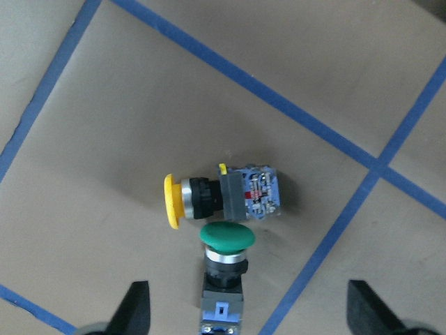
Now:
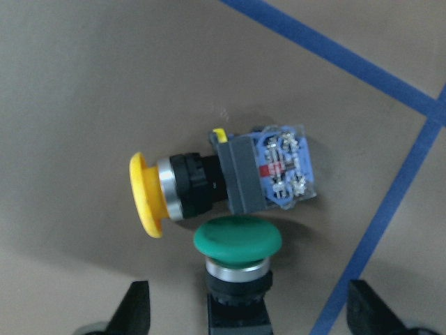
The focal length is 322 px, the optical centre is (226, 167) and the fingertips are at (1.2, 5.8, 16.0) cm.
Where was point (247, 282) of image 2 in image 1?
[230, 264]
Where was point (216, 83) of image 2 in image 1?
[225, 132]
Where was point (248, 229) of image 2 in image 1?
[234, 230]
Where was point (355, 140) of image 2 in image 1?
[316, 180]
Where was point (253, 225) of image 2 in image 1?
[238, 228]
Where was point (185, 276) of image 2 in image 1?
[190, 258]
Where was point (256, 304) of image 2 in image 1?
[235, 279]
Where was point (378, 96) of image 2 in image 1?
[335, 152]
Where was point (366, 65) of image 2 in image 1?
[328, 131]
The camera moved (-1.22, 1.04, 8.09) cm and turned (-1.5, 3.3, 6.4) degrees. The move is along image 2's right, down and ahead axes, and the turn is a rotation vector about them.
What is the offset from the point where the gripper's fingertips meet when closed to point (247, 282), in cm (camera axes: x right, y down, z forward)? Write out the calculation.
Same point in image 1: (230, 264)
Lens distortion: small
Corrected for the turn = (230, 264) rotated by (1.5, -3.3, -6.4) degrees = (222, 255)
Parallax in y = 255 − 282 = -27 px
Pixels from centre = 255 − 167 = 88 px
Depth = (focal length × move down − pixels from centre × move ahead) / parallax = (322 × 1.04 − 88 × 8.09) / (-27) = (334.88 − 711.92) / (-27) = -377.04 / (-27) = 14.0 cm
Right of the camera = (x − centre x) × depth / focal length = (247 − 226) × 14.0 / 322 = 0.9 cm
Down from the camera = (y − centre y) × depth / focal length = (282 − 167) × 14.0 / 322 = 5.0 cm
From the fingertips = (right, down, depth) − fingertips = (0.9, 5.0, 14.0) − (1.2, 5.8, 16.0) = (-0.3, -0.8, -2.0) cm
Between the fingers? maybe
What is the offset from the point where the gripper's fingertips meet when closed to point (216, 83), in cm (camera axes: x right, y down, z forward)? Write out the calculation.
Same point in image 1: (225, 132)
Lens distortion: small
Corrected for the turn = (225, 132) rotated by (1.5, -3.3, -6.4) degrees = (202, 125)
Parallax in y = 125 − 83 = 42 px
Pixels from centre = 125 − 167 = -42 px
Depth = (focal length × move down − pixels from centre × move ahead) / parallax = (322 × 1.04 − (-42) × 8.09) / 42 = (334.88 − (-339.78)) / 42 = 674.66 / 42 = 16.1 cm
Right of the camera = (x − centre x) × depth / focal length = (216 − 226) × 16.1 / 322 = -0.5 cm
Down from the camera = (y − centre y) × depth / focal length = (83 − 167) × 16.1 / 322 = -4.2 cm
From the fingertips = (right, down, depth) − fingertips = (-0.5, -4.2, 16.1) − (1.2, 5.8, 16.0) = (-1.7, -10.0, 0.1) cm
Between the fingers? no
